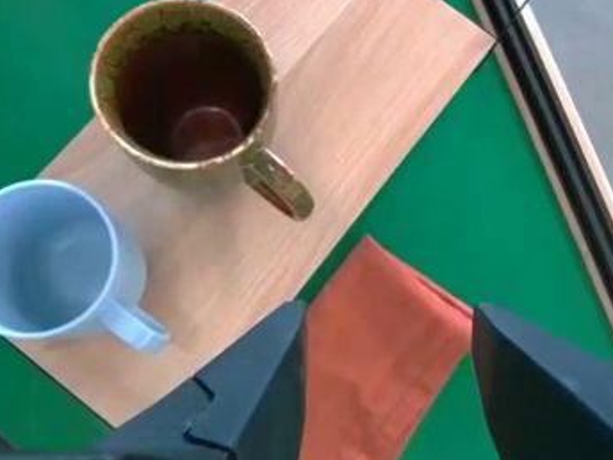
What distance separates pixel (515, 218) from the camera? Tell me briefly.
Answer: Estimated at 0.471 metres.
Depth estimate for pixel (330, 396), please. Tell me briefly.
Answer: Looks like 0.433 metres.
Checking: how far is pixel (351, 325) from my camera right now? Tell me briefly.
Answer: Looks like 0.442 metres.
